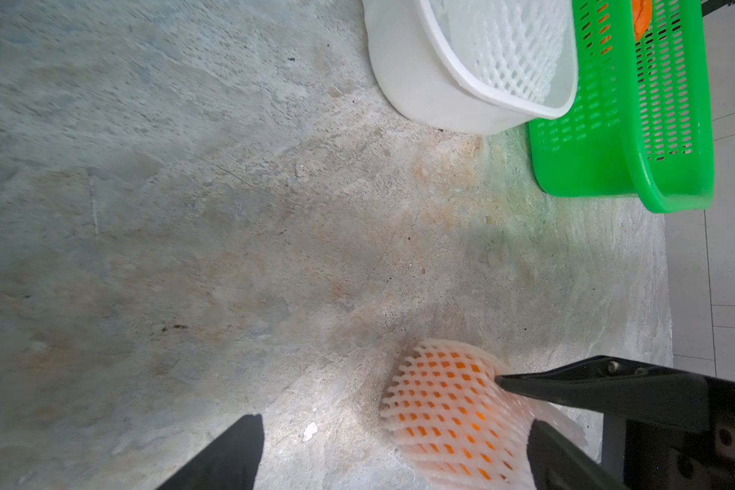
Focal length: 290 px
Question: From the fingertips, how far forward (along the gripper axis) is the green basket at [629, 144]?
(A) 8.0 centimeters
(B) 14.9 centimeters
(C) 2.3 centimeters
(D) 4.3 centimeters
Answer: B

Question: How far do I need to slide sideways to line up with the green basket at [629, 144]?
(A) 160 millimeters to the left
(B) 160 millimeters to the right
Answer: B

